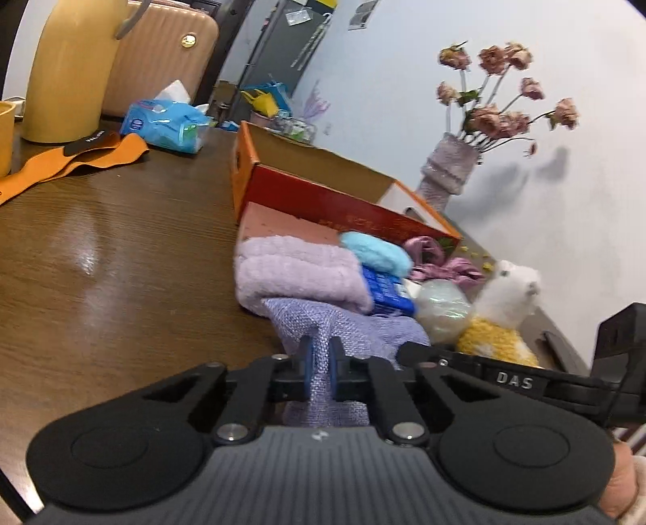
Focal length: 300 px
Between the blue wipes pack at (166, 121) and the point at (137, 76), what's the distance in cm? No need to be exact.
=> 15
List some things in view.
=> Cardboard box, cloths, suitcase, tissue pack, orange strap, gripper
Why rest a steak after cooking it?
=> So it keeps its juices
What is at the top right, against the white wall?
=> Pink flowers in a vase
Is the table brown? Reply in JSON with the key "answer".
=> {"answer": "yes"}
